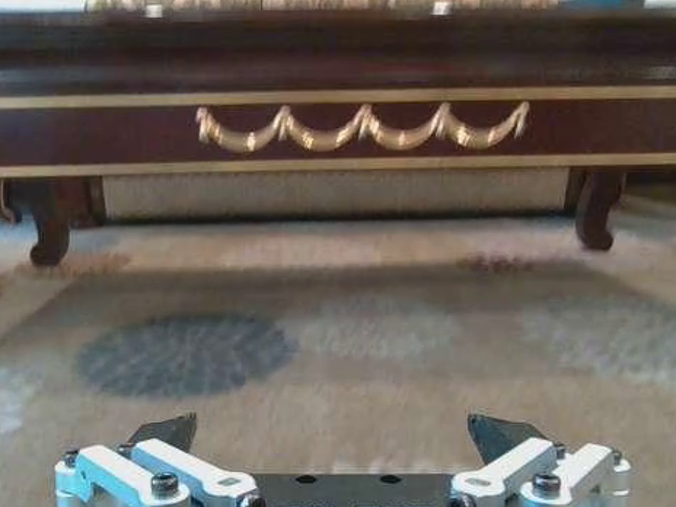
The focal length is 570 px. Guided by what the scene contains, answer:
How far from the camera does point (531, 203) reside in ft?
6.954

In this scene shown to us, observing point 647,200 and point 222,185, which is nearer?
point 222,185

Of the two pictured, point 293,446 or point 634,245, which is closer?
point 293,446

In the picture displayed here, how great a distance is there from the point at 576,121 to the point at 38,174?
76.1 cm

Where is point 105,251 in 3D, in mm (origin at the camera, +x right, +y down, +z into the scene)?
(-701, -6, 1685)

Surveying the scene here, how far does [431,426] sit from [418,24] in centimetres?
51.6

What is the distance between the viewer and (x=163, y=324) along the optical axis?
108.5 cm

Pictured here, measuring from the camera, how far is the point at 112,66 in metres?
0.754

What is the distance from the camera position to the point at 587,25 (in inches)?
30.80

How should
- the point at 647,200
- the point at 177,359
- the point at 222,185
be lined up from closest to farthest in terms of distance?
the point at 177,359 < the point at 222,185 < the point at 647,200

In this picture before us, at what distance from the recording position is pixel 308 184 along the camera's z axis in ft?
6.627

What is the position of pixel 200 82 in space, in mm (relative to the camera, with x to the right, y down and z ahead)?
(-185, -229, 772)

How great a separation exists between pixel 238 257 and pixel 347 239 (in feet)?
1.241

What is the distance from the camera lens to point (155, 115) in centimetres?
77.9

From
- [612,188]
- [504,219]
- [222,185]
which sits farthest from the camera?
[504,219]

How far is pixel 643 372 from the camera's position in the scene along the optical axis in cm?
88.1

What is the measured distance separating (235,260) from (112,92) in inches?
33.54

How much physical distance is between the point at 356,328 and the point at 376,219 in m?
1.088

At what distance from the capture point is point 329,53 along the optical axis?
0.778 metres

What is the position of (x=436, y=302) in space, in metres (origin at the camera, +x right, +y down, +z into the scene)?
(0.206, 0.105, 1.216)

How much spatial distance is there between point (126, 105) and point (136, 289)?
63.0cm

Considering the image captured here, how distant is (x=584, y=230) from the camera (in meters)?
1.658

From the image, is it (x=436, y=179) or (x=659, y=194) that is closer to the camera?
(x=436, y=179)
